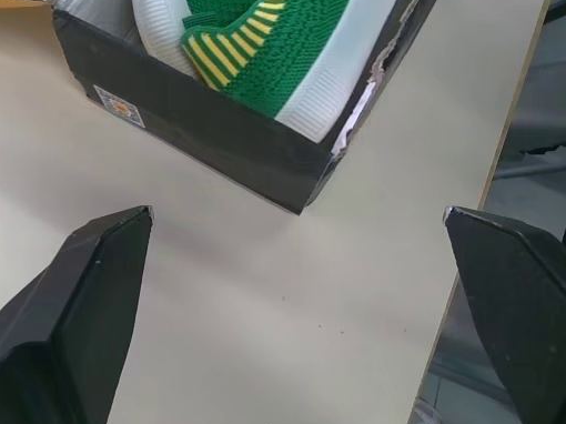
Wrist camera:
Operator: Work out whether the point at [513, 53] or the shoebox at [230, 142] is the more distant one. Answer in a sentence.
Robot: When the point at [513, 53] and the shoebox at [230, 142] are compared by camera distance, the farther is the point at [513, 53].
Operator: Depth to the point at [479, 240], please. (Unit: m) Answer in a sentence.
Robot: The point at [479, 240] lies at roughly 0.094 m from the camera.
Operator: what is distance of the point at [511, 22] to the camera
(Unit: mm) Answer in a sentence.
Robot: The distance from the camera to the point at [511, 22] is 241 mm.
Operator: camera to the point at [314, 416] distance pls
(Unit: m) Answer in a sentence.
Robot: The point at [314, 416] appears at a camera distance of 0.181 m.
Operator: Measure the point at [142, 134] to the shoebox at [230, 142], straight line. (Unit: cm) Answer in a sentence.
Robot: The distance separating the point at [142, 134] and the shoebox at [230, 142] is roughly 5.4 cm.
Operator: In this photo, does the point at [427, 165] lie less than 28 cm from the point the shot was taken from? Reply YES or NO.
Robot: YES
